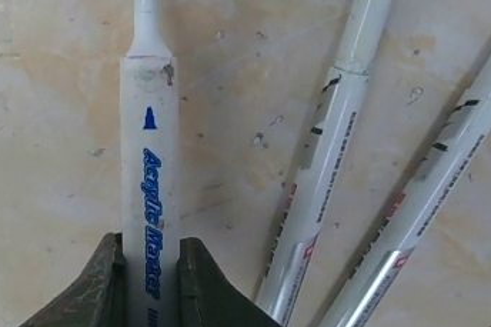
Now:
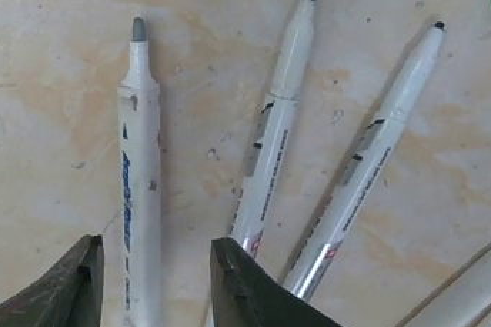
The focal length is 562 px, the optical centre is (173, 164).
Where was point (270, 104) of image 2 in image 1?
[335, 80]
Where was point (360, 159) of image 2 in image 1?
[444, 149]
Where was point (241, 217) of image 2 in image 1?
[293, 217]
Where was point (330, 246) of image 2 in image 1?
[400, 253]
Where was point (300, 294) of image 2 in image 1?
[360, 309]
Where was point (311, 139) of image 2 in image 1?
[382, 122]
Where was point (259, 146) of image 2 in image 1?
[318, 132]
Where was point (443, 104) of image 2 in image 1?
out of view
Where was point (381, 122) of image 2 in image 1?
[474, 103]
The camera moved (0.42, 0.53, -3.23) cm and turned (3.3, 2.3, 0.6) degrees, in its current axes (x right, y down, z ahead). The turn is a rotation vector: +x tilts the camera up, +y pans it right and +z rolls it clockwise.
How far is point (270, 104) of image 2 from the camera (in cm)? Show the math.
Same point in image 1: (335, 80)
Lens distortion: small
Without the rotation = (335, 80) rotated by (-3.3, -2.3, -0.6) degrees = (309, 112)
Disparity in x = 309 - 270 = 39 px
Pixels from centre = 309 - 173 = 136 px
Depth = (focal length * move right - pixels from centre * move ahead) / disparity = (562 * 0.42 - 136 * (-3.23)) / 39 = (236.04 - (-439.28)) / 39 = 675.32 / 39 = 17.3 cm
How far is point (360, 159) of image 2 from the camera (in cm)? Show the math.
Same point in image 1: (444, 149)
Lens distortion: small
Without the rotation = (444, 149) rotated by (-3.3, -2.3, -0.6) degrees = (417, 179)
Disparity in x = 417 - 360 = 57 px
Pixels from centre = 417 - 173 = 244 px
Depth = (focal length * move right - pixels from centre * move ahead) / disparity = (562 * 0.42 - 244 * (-3.23)) / 57 = (236.04 - (-788.12)) / 57 = 1024.16 / 57 = 18.0 cm
